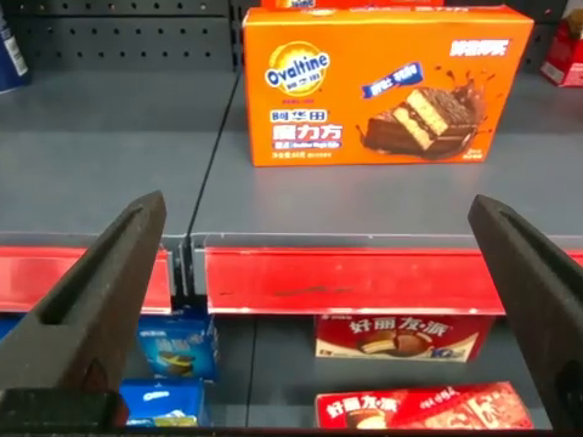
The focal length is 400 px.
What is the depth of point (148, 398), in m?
0.46
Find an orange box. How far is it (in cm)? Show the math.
Position in the image: (379, 84)
Opposite edges: (247, 87), (511, 85)
Apparent size = √((511 - 247)² + (87 - 85)²) = 264 px
True size ≈ 17.5 cm
Distance = focal length · true size / apparent size = 400 · 17.5 / 264 = 26.5 cm
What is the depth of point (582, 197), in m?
0.27
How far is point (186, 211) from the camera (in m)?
0.26
